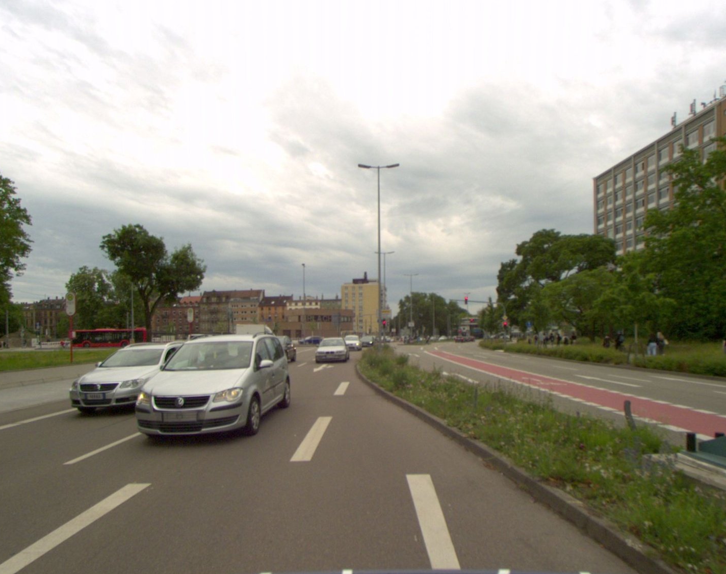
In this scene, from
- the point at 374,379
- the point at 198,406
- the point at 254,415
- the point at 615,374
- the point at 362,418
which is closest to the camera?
the point at 198,406

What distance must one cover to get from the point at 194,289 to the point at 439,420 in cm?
3842

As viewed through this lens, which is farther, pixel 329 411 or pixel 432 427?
pixel 329 411

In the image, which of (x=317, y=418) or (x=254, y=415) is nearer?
(x=254, y=415)

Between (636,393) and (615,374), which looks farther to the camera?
(615,374)

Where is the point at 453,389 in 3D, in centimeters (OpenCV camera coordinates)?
(202, 231, 1026)

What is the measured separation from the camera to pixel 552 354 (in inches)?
1353

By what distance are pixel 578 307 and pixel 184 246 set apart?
40497 millimetres

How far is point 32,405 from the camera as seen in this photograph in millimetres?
12106

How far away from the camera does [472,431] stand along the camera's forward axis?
7127 mm

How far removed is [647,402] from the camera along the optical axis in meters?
11.9

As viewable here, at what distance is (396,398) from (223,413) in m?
4.93

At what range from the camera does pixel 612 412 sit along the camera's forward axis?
10.0 m

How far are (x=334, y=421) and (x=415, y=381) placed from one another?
5.49 meters

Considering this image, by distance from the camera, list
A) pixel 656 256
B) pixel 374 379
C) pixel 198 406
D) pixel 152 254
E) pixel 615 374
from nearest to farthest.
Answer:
pixel 198 406, pixel 374 379, pixel 615 374, pixel 656 256, pixel 152 254

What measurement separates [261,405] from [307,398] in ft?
14.4

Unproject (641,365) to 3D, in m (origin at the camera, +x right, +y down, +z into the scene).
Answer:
(13.62, 3.92, 22.94)

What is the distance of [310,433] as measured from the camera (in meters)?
7.61

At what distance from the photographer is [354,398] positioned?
11.6m

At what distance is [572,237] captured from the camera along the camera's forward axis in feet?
264

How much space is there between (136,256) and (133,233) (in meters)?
1.99

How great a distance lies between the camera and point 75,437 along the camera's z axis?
785 cm

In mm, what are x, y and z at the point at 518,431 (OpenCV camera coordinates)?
(2348, 2189, 6896)
